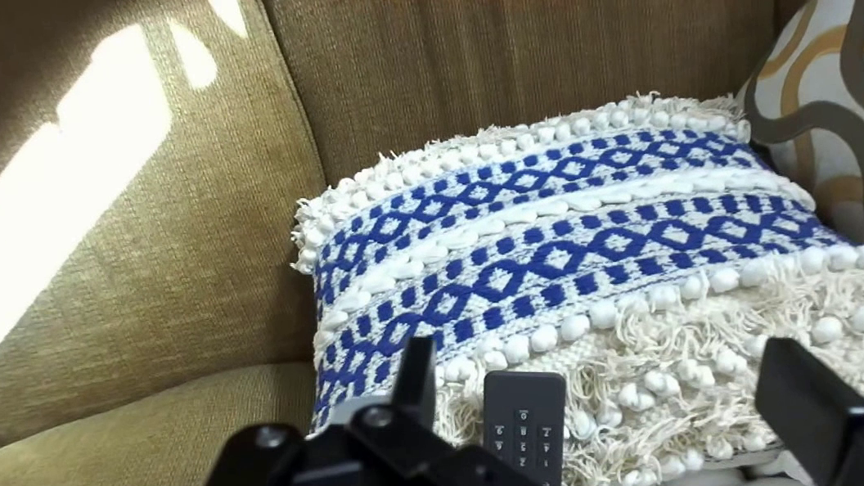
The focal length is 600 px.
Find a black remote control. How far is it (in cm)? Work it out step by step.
Position in the image: (525, 395)
Edges: (485, 430), (562, 434)
Apparent size = √((562 − 485)² + (434 − 430)²) = 77 px
Physical size ≈ 4.3 cm
Distance from the camera = focal length × physical size / apparent size = 600 × 4.3 / 77 = 33.5 cm
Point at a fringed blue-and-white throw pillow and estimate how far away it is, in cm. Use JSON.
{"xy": [591, 242], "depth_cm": 42.5}
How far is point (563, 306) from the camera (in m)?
0.388
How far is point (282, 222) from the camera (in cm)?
68.9
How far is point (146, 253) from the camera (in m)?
0.699
